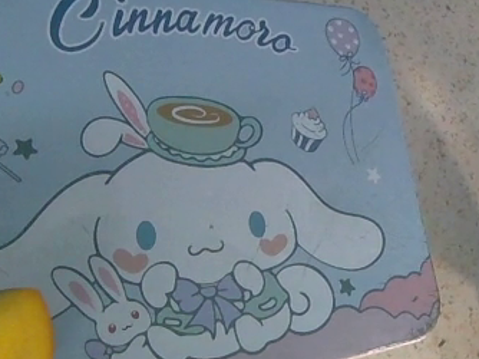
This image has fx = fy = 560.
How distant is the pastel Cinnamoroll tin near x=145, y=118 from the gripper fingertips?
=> 3.9 in
